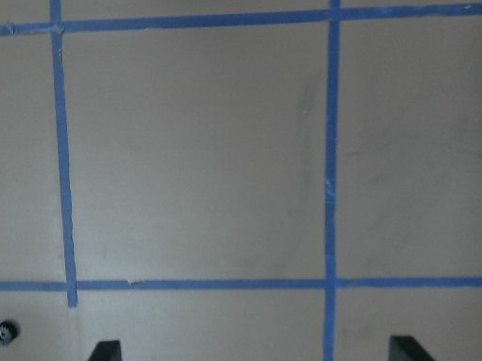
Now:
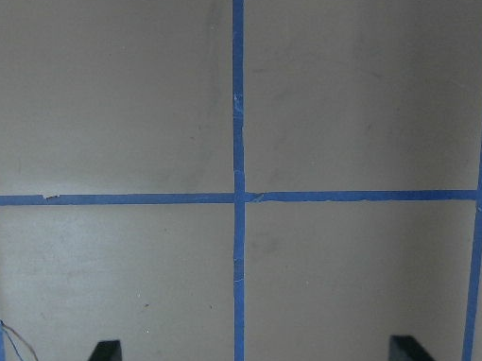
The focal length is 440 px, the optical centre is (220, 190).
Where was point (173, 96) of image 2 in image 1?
[262, 181]
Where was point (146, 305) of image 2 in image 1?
out of view
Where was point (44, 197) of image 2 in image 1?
[129, 282]
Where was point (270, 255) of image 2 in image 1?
[362, 343]
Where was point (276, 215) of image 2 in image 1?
[369, 302]
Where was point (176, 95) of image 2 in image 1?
[265, 180]
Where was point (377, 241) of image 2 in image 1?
[478, 329]
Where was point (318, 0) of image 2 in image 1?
[418, 80]
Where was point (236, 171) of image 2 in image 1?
[327, 257]
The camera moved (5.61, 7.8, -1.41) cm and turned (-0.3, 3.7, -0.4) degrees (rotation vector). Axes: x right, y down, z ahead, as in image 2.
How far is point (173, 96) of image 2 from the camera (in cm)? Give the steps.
Same point in image 1: (262, 181)
Lens distortion: small
Corrected for the turn = (262, 181) rotated by (0.3, -3.7, 0.4) degrees = (234, 179)
Shift in y = 179 - 96 = 83 px
Pixels from centre = 179 - 190 = -11 px
Depth = (focal length × move down - pixels from centre × move ahead) / shift = (440 × 7.8 - (-11) × (-1.41)) / 83 = (3432 - 15.51) / 83 = 3416.49 / 83 = 41.2 cm
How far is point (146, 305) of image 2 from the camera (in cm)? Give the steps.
Same point in image 1: out of view, so can't triangulate
Estimated depth ≈ 44.6 cm
